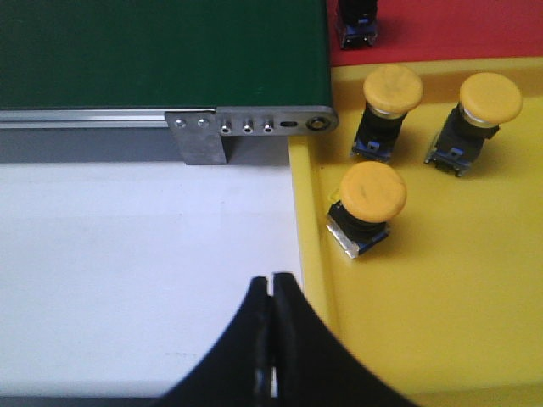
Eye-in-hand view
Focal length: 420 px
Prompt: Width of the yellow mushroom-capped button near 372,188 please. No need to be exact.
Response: The breadth of the yellow mushroom-capped button near 372,188 is about 4 centimeters.

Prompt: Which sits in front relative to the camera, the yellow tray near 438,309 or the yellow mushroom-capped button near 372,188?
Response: Comparing the yellow tray near 438,309 and the yellow mushroom-capped button near 372,188, the smaller distance from the camera belongs to the yellow mushroom-capped button.

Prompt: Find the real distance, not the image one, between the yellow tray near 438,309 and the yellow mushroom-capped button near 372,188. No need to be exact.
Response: The direct distance between the yellow tray near 438,309 and the yellow mushroom-capped button near 372,188 works out to 11 centimeters.

